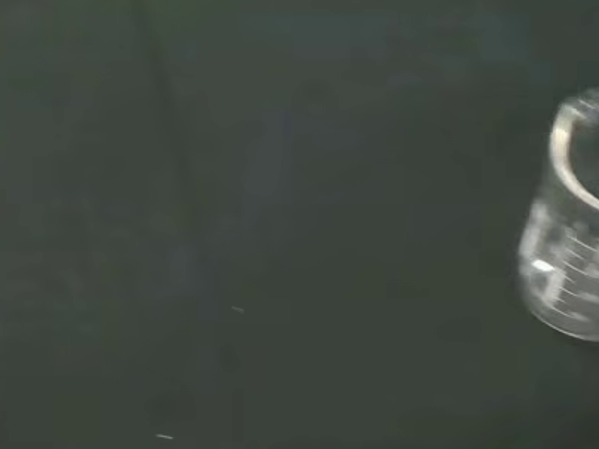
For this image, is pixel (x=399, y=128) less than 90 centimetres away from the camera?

yes

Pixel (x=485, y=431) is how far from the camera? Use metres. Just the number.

0.400

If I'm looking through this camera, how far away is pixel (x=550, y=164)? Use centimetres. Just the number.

38.2

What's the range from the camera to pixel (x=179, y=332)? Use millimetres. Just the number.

436

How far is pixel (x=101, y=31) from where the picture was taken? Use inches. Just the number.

22.3

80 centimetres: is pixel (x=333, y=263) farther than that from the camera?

no

